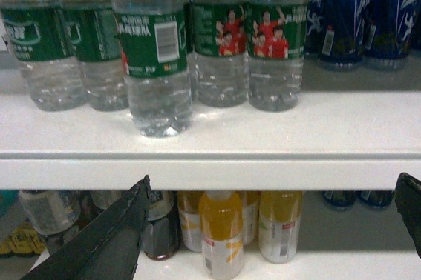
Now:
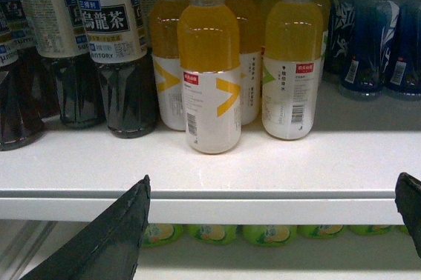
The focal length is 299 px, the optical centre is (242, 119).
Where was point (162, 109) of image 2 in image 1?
[185, 239]
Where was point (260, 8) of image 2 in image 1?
hidden
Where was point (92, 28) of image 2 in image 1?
hidden
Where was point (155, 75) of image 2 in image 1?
[180, 219]
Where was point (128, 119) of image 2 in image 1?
[160, 251]
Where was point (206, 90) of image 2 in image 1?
[220, 250]
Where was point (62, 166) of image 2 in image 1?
out of view
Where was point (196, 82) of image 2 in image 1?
[213, 245]
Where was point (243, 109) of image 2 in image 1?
[246, 240]
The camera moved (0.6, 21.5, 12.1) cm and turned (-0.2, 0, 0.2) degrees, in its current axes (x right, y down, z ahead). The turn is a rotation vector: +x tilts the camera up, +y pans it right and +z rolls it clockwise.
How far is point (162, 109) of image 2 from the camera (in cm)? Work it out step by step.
Same point in image 1: (185, 239)
Lens distortion: small
Corrected for the turn = (185, 239) rotated by (0.2, 0, -0.2) degrees = (185, 238)
Disparity in y = 238 - 109 = 129 px
Pixels from centre = 238 - 119 = 119 px
Depth = (focal length * move down - pixels from centre * move ahead) / disparity = (299 * 21.5 - 119 * 12.1) / 129 = (6428.5 - 1439.9) / 129 = 4988.6 / 129 = 38.7 cm
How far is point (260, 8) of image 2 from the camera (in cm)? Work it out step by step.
Same point in image 1: hidden, so can't triangulate
Depth by eye ~ 33.8 cm
